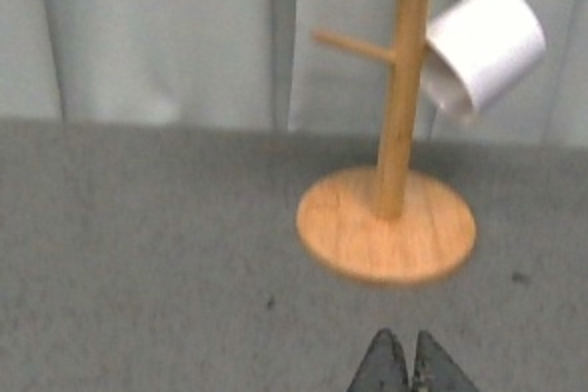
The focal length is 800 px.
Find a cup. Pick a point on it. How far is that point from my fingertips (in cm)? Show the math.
Where the fingertips would meet: pixel (400, 359), depth: about 10.2 cm
Cup: pixel (487, 41), depth: about 49.8 cm
Ahead = object depth - fingertip depth = 49.8 - 10.2 = 39.6 cm
Right of the fingertips: about 9.4 cm
Down from the fingertips: about -12.7 cm
Distance = sqrt(ahead^2 + right^2 + down^2) = sqrt(39.6^2 + 9.4^2 + (-12.7)^2) = 42.6 cm
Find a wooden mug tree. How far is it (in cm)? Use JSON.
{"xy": [393, 227], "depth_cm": 57.2}
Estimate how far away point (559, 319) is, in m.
0.521
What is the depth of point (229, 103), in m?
0.684
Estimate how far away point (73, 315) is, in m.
0.498
